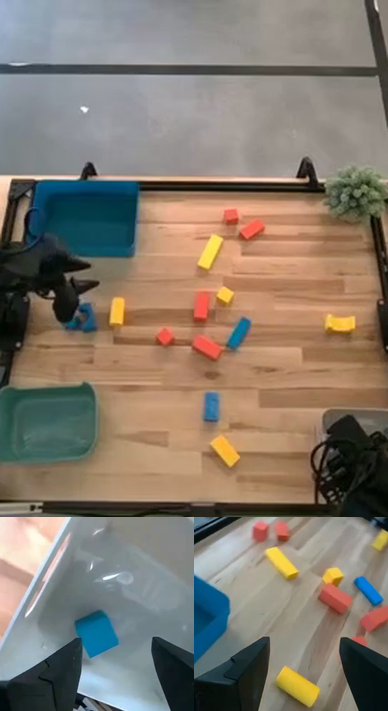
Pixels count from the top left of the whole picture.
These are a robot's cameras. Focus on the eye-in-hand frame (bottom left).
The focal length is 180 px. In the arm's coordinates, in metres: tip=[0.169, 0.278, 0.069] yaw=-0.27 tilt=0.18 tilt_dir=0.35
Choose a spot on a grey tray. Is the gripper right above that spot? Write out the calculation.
Grey tray: at (185, 598)
Where the gripper would land: (107, 623)
Error right in the image ≈ 0.094 m
Error up in the image ≈ 0.014 m
Image right, in the arm's axes = (cos(yaw), sin(yaw)) = (cos(-0.27), sin(-0.27)) = (0.964, -0.267)
Image up, in the arm's axes = (-sin(yaw), cos(yaw)) = (0.267, 0.964)
Move = error right * image right + error up * image up = 0.094 * (0.964, -0.267) + 0.014 * (0.267, 0.964) = (0.094, -0.012) m
New position = tip + move = (0.169, 0.278) + (0.094, -0.012) = (0.263, 0.266) m
Distance to move = sqrt(0.094^2 + (-0.012)^2) = 0.095 m
Lined up (within 0.02 m)? 0.095 >= 0.02, so no
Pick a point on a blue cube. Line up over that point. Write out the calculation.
Blue cube: at (96, 634)
Where the gripper would land: (107, 623)
Error right in the image ≈ -0.009 m
Error up in the image ≈ -0.008 m
Image right, in the arm's axes = (cos(yaw), sin(yaw)) = (cos(-0.27), sin(-0.27)) = (0.964, -0.267)
Image up, in the arm's axes = (-sin(yaw), cos(yaw)) = (0.267, 0.964)
Move = error right * image right + error up * image up = -0.009 * (0.964, -0.267) + (-0.008) * (0.267, 0.964) = (-0.011, -0.005) m
New position = tip + move = (0.169, 0.278) + (-0.011, -0.005) = (0.158, 0.273) m
Distance to move = sqrt((-0.011)^2 + (-0.005)^2) = 0.012 m
Lined up already (within 0.02 m)? 0.012 < 0.02, so yes
